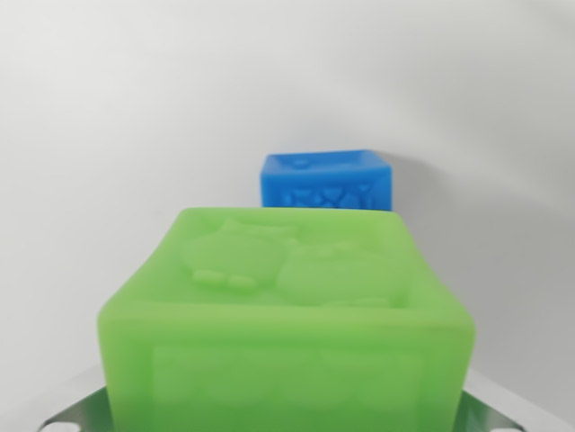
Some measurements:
Input: the depth at the spot at pixel (94, 181)?
a. 24 cm
b. 47 cm
c. 33 cm
d. 17 cm
Output: a
Input: Estimate depth: the spot at pixel (462, 193).
a. 24 cm
b. 11 cm
c. 5 cm
Output: a
Input: Camera-to-spot at pixel (349, 66) range?
a. 96 cm
b. 46 cm
c. 22 cm
d. 200 cm
Output: c
